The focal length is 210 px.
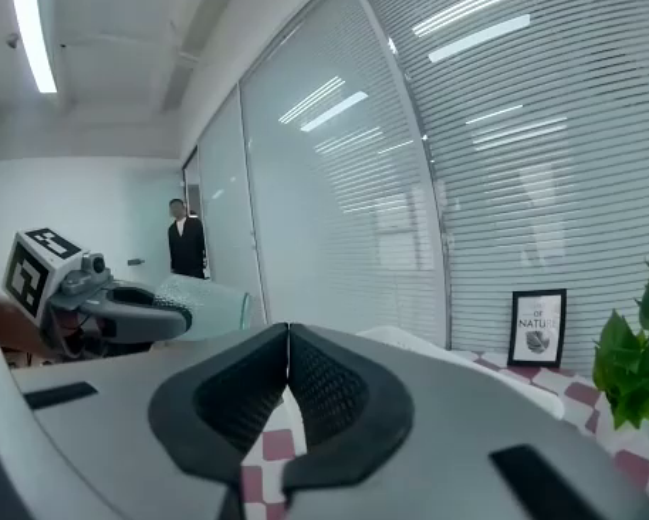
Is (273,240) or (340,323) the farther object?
(273,240)

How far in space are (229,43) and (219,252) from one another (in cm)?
203.3

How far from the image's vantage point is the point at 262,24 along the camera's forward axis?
911 millimetres

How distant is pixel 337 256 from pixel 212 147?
1.748 metres

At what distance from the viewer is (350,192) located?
0.859m

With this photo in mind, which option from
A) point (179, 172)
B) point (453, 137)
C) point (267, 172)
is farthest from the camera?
point (179, 172)

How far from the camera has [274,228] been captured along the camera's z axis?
1254mm

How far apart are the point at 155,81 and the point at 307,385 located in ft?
12.173

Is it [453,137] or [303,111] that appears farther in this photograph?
[303,111]

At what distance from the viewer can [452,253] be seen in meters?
0.649

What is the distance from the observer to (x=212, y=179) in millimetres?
1818

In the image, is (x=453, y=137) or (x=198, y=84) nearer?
(x=453, y=137)

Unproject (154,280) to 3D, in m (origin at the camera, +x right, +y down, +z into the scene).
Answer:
(-2.409, 0.386, 2.532)

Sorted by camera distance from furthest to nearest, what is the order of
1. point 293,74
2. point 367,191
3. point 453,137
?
point 293,74, point 367,191, point 453,137

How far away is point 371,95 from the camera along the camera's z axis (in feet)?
2.240

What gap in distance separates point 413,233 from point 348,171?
365 mm

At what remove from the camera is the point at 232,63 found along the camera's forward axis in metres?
1.228

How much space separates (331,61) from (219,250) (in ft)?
5.959

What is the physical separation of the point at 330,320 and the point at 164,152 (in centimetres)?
344.7

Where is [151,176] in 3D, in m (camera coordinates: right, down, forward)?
(-2.562, -1.161, 2.392)

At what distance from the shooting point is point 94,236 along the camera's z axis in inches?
74.75

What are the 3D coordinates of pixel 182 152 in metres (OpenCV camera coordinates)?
(-2.117, -1.563, 2.507)

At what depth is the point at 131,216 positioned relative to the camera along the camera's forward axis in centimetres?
224.6
